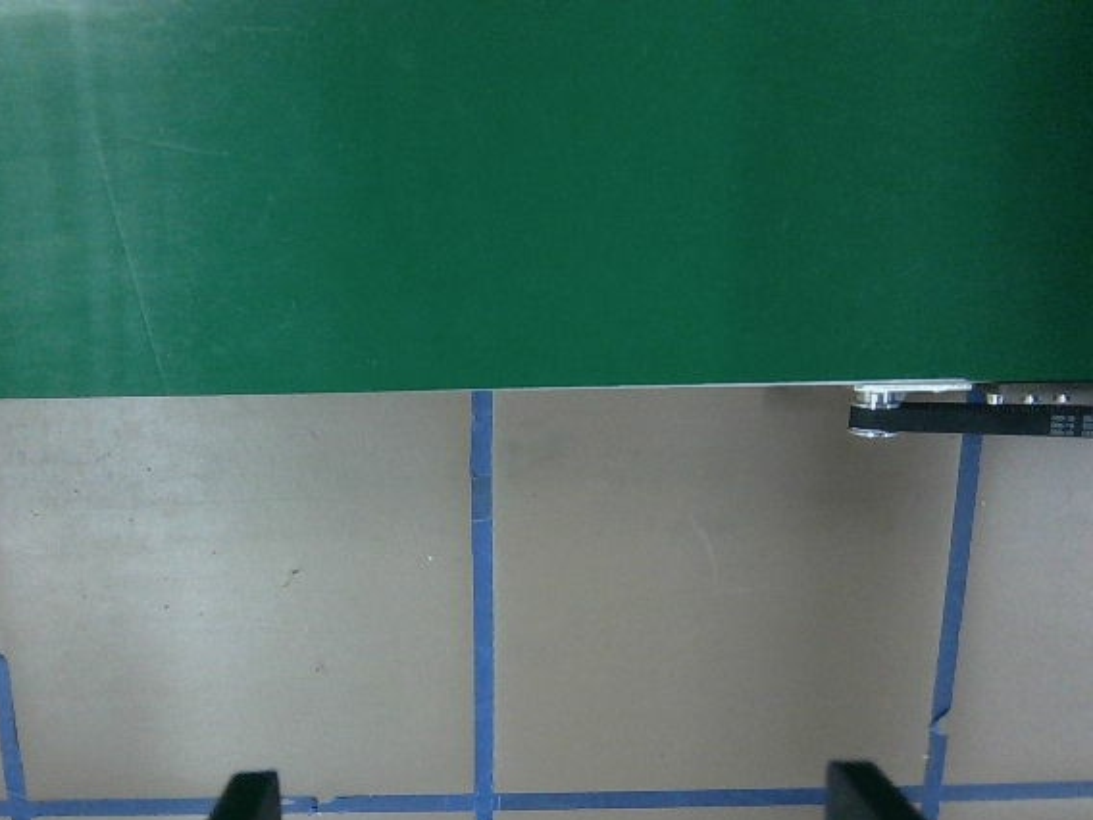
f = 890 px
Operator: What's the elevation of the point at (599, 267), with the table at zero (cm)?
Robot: Measured up from the table, the point at (599, 267) is at 7.1cm.
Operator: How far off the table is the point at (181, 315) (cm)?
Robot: The point at (181, 315) is 7.1cm above the table.
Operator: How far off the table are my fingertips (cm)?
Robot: The tool tip's height over the table is 27.9cm.
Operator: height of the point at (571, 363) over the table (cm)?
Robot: Relative to the table, the height of the point at (571, 363) is 7.2cm.
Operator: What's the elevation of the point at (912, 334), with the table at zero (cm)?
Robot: Measured up from the table, the point at (912, 334) is at 7.2cm.
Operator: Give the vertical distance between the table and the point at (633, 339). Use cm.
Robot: Measured up from the table, the point at (633, 339) is at 7.1cm.
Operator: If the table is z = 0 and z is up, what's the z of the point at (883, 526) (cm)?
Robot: Relative to the table, the height of the point at (883, 526) is 0.0cm.
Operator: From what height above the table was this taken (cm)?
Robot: The camera is 42.2cm above the table.
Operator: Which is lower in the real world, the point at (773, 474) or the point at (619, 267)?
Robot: The one that's lower is the point at (773, 474).
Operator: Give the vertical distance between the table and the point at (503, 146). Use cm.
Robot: Measured up from the table, the point at (503, 146) is at 7.0cm.
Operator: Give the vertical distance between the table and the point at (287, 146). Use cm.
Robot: The point at (287, 146) is 7.0cm above the table.
